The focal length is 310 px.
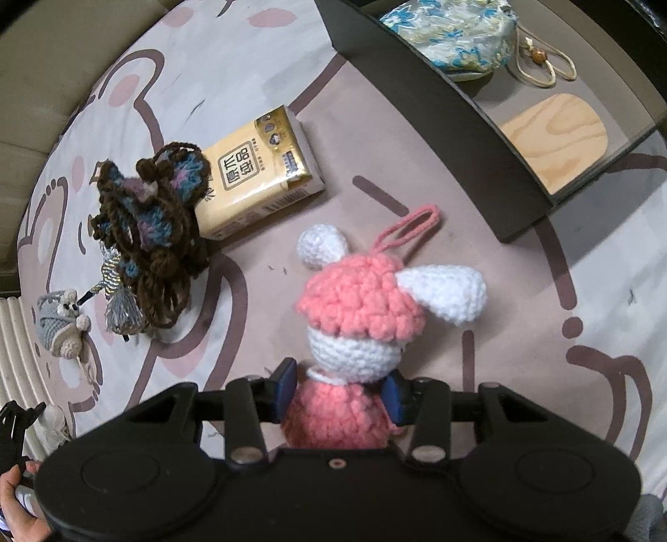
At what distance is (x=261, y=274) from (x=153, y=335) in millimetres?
106

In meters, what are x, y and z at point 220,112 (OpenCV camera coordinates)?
(-0.087, -0.130, 0.188)

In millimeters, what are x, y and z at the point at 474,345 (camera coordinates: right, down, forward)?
(71, 29, 151)

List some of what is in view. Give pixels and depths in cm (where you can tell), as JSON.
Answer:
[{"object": "grey crochet mouse", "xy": [58, 326]}, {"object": "mat", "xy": [417, 167], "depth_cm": 15.9}, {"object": "black tray", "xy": [458, 104], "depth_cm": 9.7}, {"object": "yellow tissue pack", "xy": [258, 174], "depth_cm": 15.2}, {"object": "floral pouch", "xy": [451, 37], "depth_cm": 12.2}]

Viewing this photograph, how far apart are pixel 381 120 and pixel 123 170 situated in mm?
223

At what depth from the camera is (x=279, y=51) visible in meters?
0.179

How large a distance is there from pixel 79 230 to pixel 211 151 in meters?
0.205

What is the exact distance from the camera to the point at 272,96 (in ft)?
0.589

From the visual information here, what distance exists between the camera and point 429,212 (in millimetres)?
158

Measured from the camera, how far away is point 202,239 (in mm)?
179

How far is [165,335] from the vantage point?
7.83 inches

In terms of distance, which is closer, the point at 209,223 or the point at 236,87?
the point at 209,223

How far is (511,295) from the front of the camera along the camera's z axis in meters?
0.147

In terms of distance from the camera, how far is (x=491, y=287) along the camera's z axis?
0.150 m

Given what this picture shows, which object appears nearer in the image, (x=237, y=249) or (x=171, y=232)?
(x=171, y=232)

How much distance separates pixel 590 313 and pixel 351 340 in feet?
0.461

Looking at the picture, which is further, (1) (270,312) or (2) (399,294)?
(1) (270,312)

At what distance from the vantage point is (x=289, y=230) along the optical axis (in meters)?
0.176
